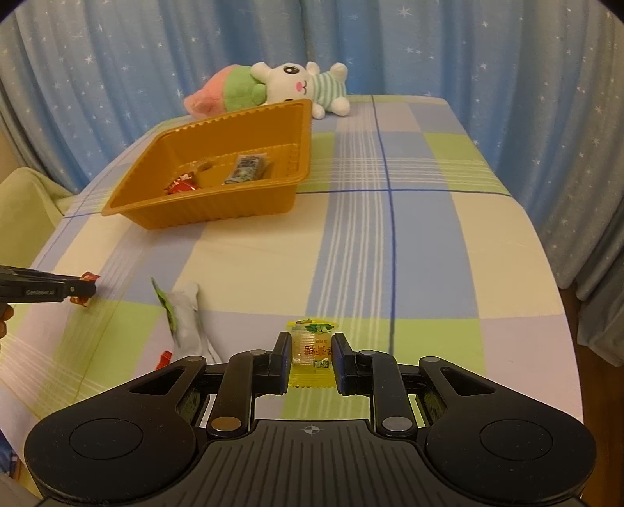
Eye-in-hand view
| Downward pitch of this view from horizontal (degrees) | 47 deg |
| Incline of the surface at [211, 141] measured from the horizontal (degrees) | 79 deg |
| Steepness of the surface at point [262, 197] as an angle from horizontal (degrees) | 70 deg |
